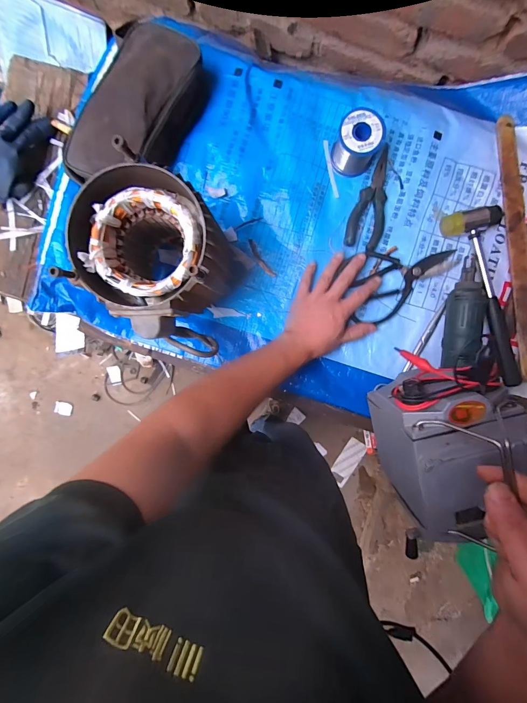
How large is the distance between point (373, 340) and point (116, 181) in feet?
1.332

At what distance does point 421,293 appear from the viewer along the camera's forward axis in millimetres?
510

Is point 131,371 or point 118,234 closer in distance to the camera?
point 118,234

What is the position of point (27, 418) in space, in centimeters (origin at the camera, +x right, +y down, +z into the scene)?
(-104.1, 29.6, 143.8)

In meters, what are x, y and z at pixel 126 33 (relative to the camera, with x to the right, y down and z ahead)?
(-0.196, -0.456, 0.468)

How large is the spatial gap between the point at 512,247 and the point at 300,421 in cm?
99.4

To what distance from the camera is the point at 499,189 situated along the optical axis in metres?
0.496

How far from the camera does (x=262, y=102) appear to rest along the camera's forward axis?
0.502 m

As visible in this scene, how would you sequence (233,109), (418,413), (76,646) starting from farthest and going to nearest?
(233,109)
(418,413)
(76,646)

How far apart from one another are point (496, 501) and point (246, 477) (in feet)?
0.819

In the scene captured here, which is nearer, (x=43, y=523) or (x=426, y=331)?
(x=43, y=523)

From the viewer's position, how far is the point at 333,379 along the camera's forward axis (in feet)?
1.706

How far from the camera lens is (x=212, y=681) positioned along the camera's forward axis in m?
0.164

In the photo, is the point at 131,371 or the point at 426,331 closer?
the point at 426,331

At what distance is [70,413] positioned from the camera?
4.597ft

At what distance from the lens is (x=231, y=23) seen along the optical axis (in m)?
0.620

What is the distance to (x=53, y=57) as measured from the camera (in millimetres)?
767

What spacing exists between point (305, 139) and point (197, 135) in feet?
0.551

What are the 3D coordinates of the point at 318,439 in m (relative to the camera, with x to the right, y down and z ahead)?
(0.231, 0.368, 1.364)

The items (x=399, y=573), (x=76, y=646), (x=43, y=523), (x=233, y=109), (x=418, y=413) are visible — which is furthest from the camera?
(x=399, y=573)

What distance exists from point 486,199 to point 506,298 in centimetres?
15.4

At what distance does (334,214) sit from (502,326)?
29.9 centimetres

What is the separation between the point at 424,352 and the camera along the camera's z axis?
51.5 cm
